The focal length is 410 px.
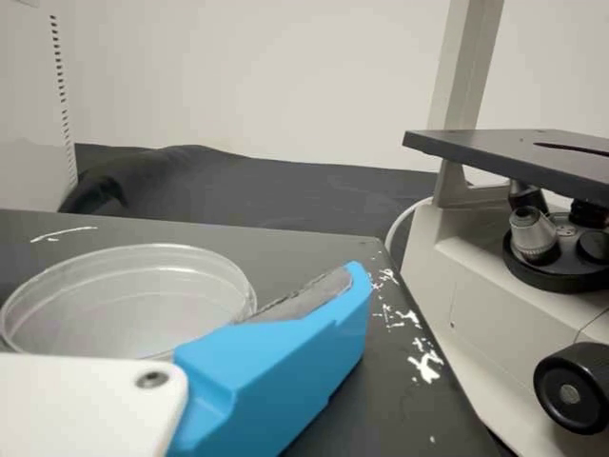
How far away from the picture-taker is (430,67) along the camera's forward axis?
773 mm

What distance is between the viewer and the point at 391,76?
78.9 centimetres

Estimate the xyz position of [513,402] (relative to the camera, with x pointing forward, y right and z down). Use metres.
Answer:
(0.278, 0.141, 0.115)

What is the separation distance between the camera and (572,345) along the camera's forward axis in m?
0.238

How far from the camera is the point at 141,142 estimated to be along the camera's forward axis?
917 mm

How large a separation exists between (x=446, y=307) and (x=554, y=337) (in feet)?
0.291

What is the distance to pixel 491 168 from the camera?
0.266m

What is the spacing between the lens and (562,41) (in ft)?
2.331

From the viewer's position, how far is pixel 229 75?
2.739 feet

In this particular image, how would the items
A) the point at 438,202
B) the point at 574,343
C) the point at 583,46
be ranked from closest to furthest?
the point at 574,343 < the point at 438,202 < the point at 583,46

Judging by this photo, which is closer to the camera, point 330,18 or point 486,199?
point 486,199

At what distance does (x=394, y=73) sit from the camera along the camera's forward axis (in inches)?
30.96

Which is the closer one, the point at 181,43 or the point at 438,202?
the point at 438,202

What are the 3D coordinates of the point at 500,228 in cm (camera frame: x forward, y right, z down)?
(36.5, 17.4, -0.1)

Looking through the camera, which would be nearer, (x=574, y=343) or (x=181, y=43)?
(x=574, y=343)

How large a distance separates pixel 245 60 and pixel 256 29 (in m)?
0.059

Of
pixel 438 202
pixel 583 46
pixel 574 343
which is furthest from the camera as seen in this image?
pixel 583 46

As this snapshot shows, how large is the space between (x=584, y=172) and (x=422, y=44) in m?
0.613

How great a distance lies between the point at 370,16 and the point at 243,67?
0.844ft

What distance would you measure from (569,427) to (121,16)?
3.026 feet

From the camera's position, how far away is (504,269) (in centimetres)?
30.6

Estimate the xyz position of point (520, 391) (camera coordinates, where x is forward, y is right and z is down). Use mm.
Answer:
(276, 145, 107)

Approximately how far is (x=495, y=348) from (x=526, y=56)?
63.6cm
